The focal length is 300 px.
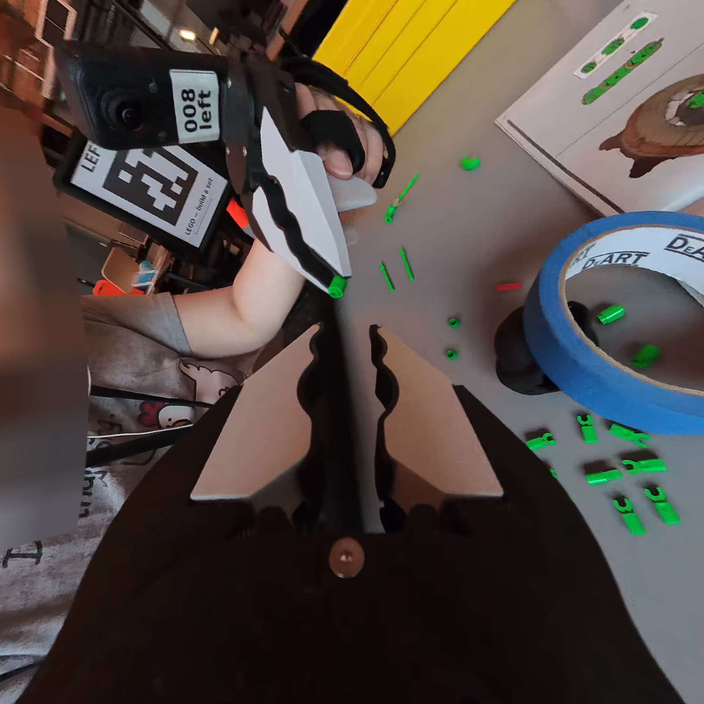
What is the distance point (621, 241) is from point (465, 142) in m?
0.234

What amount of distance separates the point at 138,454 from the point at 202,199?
719 millimetres

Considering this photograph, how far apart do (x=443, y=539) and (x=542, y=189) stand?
272mm

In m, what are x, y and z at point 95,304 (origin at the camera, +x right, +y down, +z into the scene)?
(-0.309, -0.057, 0.357)

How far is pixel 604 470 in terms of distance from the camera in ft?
0.493

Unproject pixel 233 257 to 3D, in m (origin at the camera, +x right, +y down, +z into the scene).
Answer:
(-1.282, -1.027, 3.201)

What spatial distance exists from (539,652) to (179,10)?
7.306 metres

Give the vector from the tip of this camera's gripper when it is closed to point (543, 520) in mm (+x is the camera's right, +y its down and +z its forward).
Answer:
(40, 47, -94)

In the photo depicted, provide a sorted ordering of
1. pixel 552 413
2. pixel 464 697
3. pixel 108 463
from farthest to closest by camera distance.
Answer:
pixel 108 463 → pixel 552 413 → pixel 464 697

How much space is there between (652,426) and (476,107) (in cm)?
35.1

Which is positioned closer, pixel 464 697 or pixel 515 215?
pixel 464 697

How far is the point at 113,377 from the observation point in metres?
0.320

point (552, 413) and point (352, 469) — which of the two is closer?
point (552, 413)

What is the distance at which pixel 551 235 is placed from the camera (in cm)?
21.1

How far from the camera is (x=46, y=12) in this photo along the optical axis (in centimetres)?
390.4

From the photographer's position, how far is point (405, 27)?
32.5 centimetres

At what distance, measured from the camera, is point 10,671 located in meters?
0.192

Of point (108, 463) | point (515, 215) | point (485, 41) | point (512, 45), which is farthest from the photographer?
point (485, 41)

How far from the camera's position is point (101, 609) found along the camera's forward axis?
0.047 m

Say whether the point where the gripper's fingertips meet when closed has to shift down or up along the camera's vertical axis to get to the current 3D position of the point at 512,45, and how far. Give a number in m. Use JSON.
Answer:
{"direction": "up", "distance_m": 0.306}

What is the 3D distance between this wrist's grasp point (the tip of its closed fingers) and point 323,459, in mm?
159

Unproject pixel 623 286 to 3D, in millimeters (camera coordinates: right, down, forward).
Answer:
(157, -38, 171)

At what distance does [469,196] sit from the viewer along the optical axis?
28.0 cm

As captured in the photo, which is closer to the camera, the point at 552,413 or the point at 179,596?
the point at 179,596

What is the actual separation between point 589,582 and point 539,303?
110 mm

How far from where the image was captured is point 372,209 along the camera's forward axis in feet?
1.294

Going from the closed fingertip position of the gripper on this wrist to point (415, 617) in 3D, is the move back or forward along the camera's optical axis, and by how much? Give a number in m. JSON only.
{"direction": "back", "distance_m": 0.110}
